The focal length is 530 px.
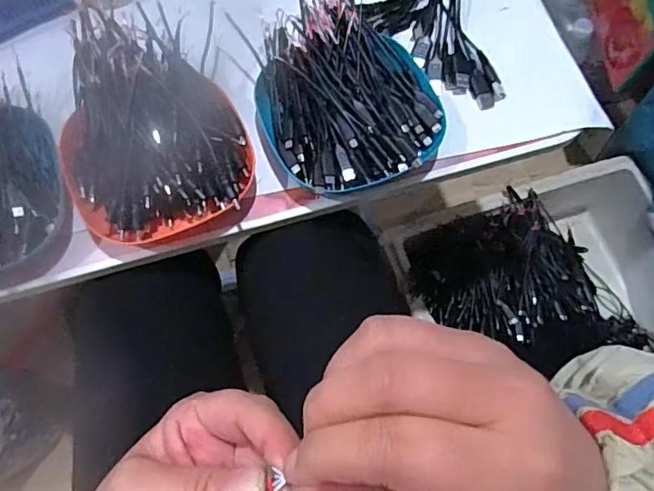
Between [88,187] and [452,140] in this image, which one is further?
[452,140]

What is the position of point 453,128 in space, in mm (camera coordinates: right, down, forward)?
(107, -99, 453)

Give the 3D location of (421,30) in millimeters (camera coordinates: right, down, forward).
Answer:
(84, -193, 479)

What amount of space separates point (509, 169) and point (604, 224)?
0.192 m

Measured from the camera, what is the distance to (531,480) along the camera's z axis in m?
0.154

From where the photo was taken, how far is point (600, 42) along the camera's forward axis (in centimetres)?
83.9

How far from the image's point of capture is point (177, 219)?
0.409 m

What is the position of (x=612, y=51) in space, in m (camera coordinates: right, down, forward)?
(0.424, -0.289, 0.806)

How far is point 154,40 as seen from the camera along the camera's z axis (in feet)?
1.361

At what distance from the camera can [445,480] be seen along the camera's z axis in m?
0.152

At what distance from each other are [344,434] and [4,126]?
379mm

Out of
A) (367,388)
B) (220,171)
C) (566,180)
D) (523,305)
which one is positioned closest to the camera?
(367,388)

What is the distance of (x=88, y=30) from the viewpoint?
1.317 feet

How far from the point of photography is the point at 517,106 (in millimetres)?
460

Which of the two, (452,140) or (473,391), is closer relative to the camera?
(473,391)

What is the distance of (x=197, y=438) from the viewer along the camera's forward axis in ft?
0.737

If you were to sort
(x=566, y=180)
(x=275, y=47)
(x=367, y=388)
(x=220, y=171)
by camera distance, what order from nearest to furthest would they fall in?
(x=367, y=388) < (x=220, y=171) < (x=275, y=47) < (x=566, y=180)

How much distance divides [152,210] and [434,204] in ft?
2.234

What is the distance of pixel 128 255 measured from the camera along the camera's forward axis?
15.80 inches

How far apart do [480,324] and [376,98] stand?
1.305 feet

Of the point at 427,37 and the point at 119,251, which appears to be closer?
the point at 119,251

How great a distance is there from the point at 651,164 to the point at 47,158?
806 millimetres

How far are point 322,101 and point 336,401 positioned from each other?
0.296 metres
